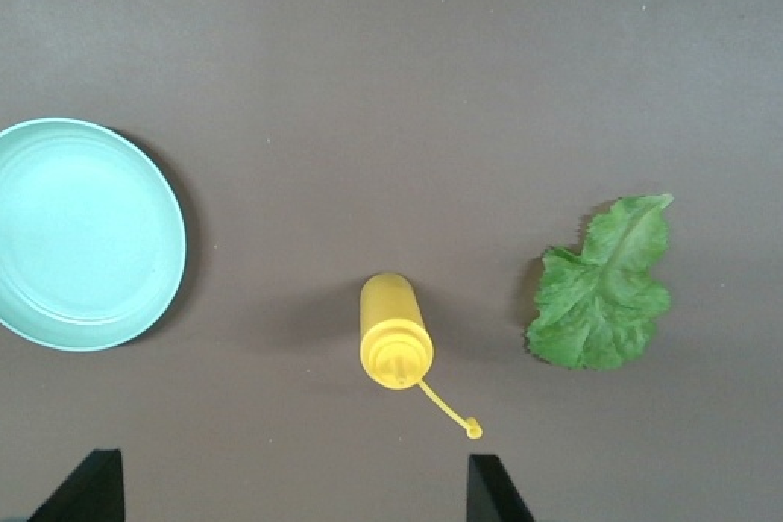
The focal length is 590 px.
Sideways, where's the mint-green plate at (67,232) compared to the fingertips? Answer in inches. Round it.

9 in to the left

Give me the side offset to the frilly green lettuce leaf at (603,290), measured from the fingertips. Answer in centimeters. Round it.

24 cm to the right

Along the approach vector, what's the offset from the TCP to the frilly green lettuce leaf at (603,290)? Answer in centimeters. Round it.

33 cm

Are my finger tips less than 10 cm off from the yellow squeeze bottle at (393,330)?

Nope

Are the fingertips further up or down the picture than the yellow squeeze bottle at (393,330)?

Down

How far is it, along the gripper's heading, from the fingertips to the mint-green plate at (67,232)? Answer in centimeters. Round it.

35 cm

